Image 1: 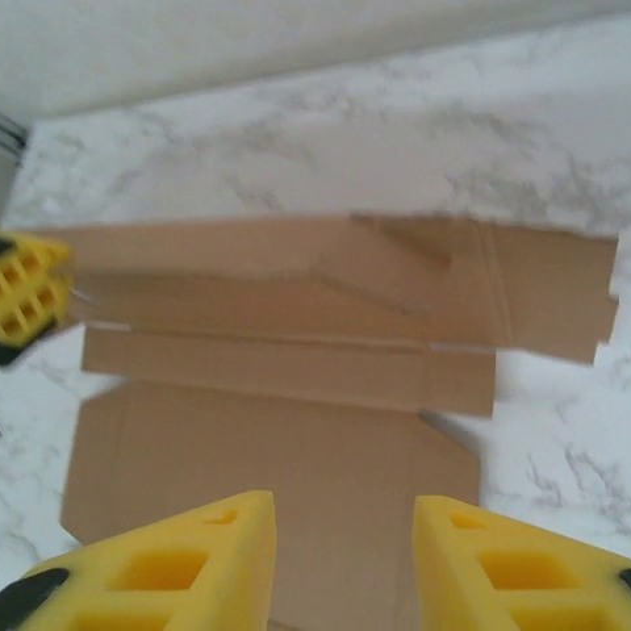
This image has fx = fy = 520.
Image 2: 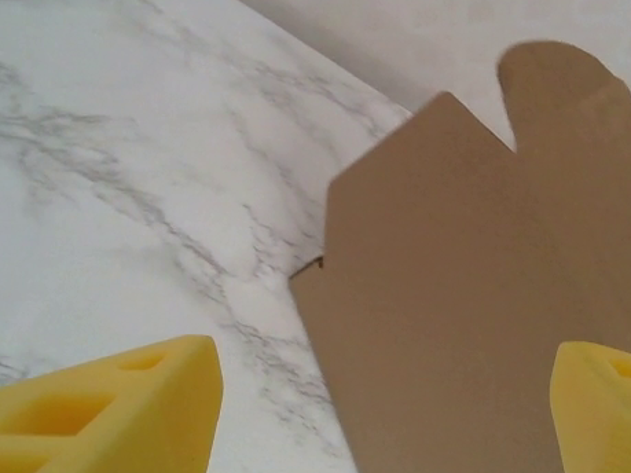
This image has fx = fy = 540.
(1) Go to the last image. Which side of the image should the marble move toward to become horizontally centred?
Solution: right
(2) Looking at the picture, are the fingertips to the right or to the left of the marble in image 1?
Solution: left
